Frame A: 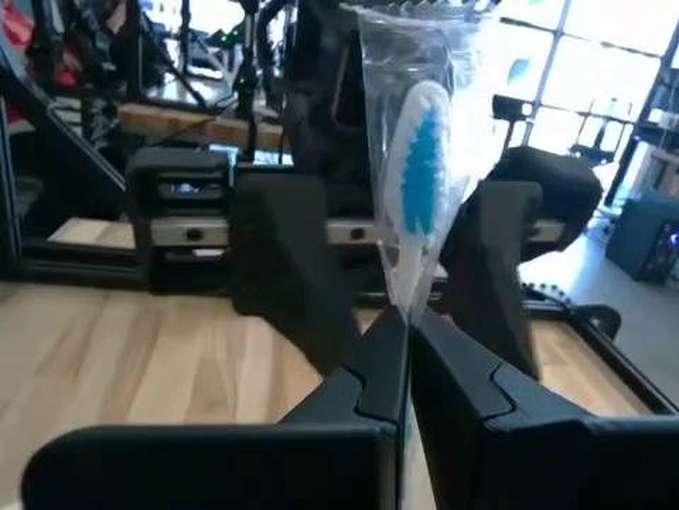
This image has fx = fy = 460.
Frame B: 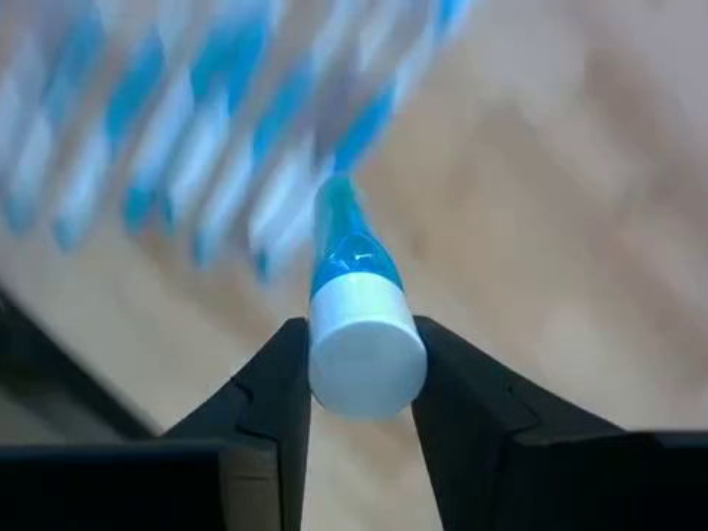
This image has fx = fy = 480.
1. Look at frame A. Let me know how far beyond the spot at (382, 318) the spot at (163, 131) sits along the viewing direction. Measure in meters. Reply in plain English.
I'd say 1.344 meters.
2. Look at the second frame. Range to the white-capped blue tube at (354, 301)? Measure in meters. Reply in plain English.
Maybe 0.089 meters.
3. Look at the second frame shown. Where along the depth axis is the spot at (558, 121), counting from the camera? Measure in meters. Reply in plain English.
About 0.270 meters.
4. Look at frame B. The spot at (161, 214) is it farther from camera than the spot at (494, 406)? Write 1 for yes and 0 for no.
1
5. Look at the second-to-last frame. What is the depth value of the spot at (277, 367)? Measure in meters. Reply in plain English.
The spot at (277, 367) sits about 0.470 meters away.
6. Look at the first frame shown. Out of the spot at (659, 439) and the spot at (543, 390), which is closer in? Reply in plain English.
The spot at (659, 439) is in front.
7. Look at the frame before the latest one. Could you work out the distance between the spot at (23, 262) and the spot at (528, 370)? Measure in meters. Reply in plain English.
About 0.578 meters.
